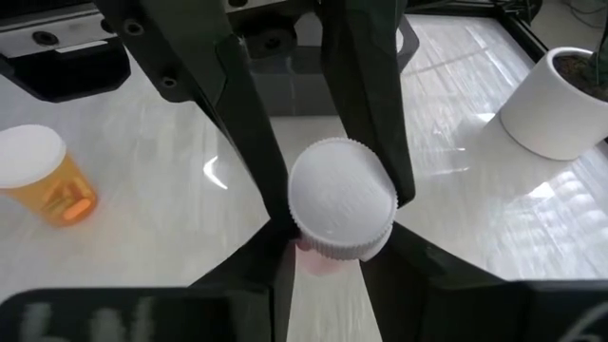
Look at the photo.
**What's the range from the camera to the spot at (x=166, y=303)?
a: 274 mm
b: 70 mm
c: 138 mm
d: 35 mm**
d

**What is the distance between the spot at (x=166, y=303) and the spot at (x=83, y=17), measured point to point?
a: 205 mm
b: 101 mm**
b

**How much is the distance from the spot at (x=170, y=262) to the spot at (x=428, y=71)?
a: 198 mm
b: 348 mm
c: 113 mm**
b

